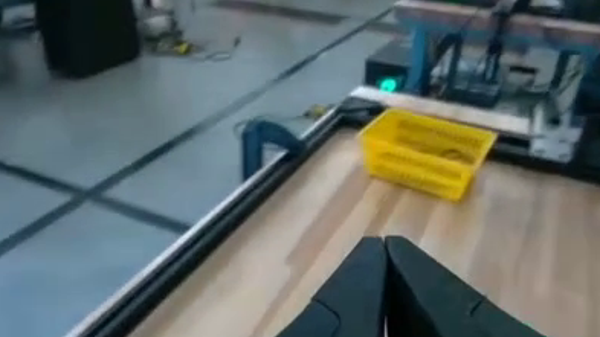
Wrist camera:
The z-distance from the camera to pixel (46,86) is three hundred thirty-two centimetres.
The distance from the camera to pixel (406,55) is two hundred thirty-three centimetres.
distance from pixel (46,86) to pixel (16,330) is roughly two hundred nineteen centimetres
How much farther pixel (220,159) is than pixel (440,118) from the camera: one hundred seventy-one centimetres.
The depth gap between pixel (16,330) and the farther pixel (121,156) is ninety-nine centimetres.
